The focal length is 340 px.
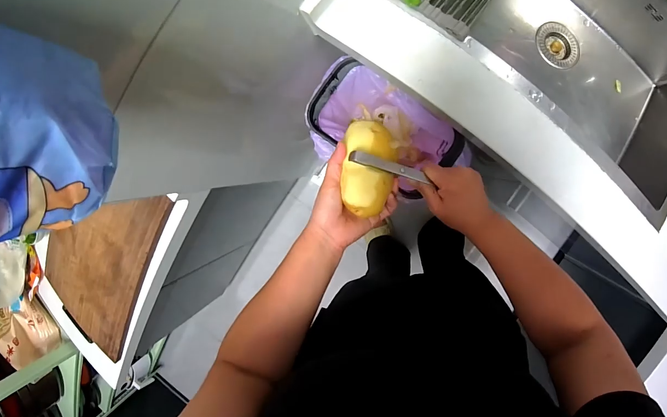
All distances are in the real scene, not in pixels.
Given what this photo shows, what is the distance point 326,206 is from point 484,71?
278 mm

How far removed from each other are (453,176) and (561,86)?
44.1 centimetres

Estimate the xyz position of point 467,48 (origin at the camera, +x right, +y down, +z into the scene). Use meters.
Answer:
(0.179, -0.219, 0.397)

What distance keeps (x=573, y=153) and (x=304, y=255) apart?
38.3cm

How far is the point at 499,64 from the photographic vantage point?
1.295 feet

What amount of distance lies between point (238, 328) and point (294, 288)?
81 millimetres

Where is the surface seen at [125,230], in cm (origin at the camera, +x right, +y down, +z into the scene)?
(-36.6, 4.2, 50.8)

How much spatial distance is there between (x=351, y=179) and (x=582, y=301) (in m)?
0.29

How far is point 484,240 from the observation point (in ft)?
1.18

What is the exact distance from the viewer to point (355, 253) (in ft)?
4.12

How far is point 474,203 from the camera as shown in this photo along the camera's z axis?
371 millimetres

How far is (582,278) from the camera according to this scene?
92.6cm

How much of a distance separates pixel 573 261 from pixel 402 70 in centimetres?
101.6

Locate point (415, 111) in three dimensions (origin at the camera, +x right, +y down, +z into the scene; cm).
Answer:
(13.9, -16.9, 55.5)

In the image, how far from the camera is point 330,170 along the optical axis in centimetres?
38.8

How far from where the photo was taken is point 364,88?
0.60m

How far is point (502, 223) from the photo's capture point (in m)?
0.36

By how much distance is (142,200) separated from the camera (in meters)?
0.49
